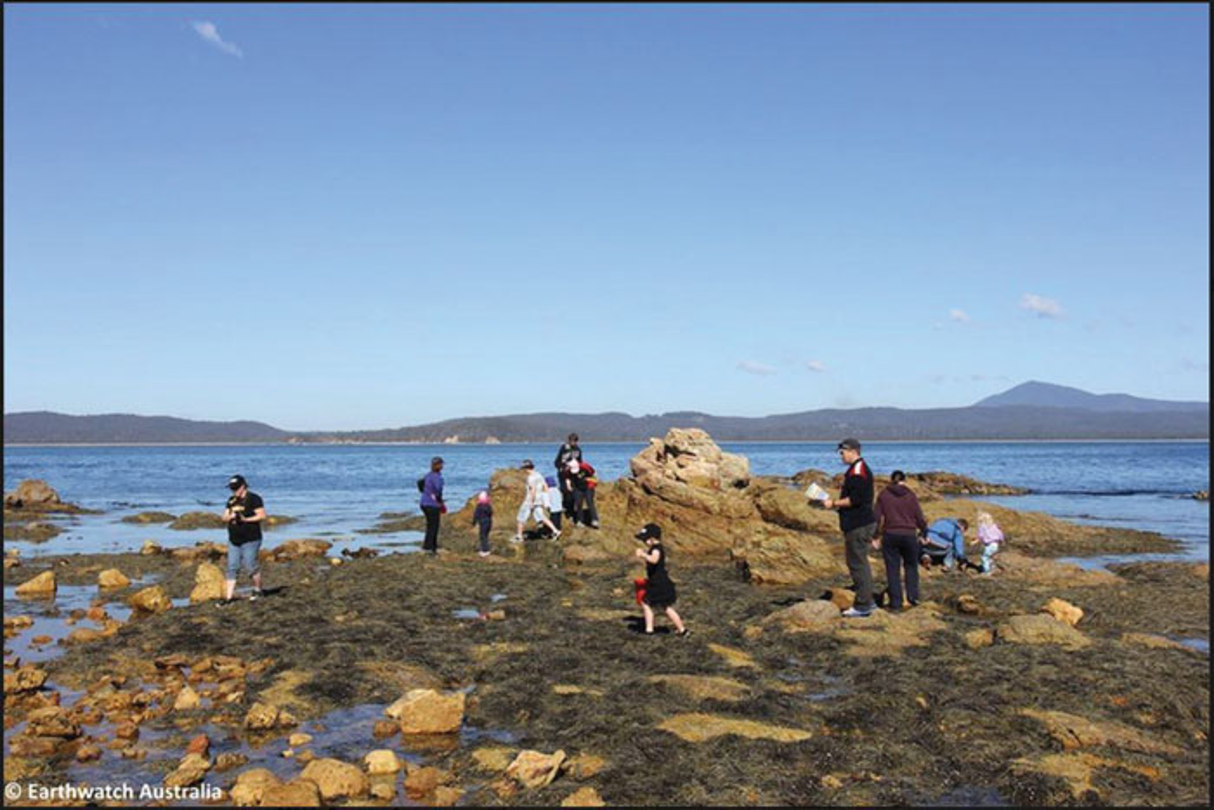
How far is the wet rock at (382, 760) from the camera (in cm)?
821.1
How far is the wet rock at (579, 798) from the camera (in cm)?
756.6
